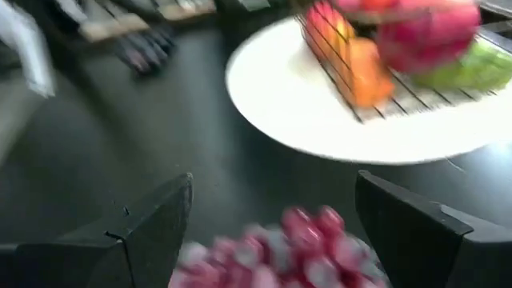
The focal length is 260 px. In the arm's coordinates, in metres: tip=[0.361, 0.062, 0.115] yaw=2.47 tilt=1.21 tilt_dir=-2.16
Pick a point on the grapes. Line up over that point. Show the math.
Grapes: at (298, 253)
Spot straight below the gripper: (293, 253)
Offset right in the picture ≈ 0.003 m
Offset up in the picture ≈ 0.000 m
Picture right, in the arm's axes = (cos(yaw), sin(yaw)) = (cos(2.47), sin(2.47)) = (-0.783, 0.622)
Picture up, in the arm's axes = (-sin(yaw), cos(yaw)) = (-0.622, -0.783)
Move = offset right * picture right + offset up * picture up = 0.003 * (-0.783, 0.622) + 0.000 * (-0.622, -0.783) = (-0.002, 0.002) m
Goal = tip + move = (0.361, 0.062) + (-0.002, 0.002) = (0.359, 0.064) m
Distance to move = sqrt((-0.002)^2 + 0.002^2) = 0.003 m
Lined up already (within 0.02 m)? 0.003 < 0.02, so yes
